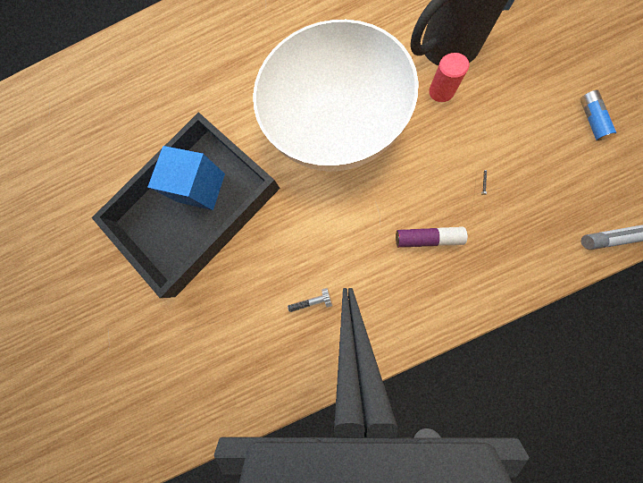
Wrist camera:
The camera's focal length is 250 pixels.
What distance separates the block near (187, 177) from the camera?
252 millimetres
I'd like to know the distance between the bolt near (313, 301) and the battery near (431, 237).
134 millimetres
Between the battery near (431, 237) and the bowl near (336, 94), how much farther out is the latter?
53 millimetres
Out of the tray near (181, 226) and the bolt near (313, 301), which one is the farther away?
the tray
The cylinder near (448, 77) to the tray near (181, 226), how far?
331 millimetres
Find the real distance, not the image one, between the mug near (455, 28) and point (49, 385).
577 millimetres
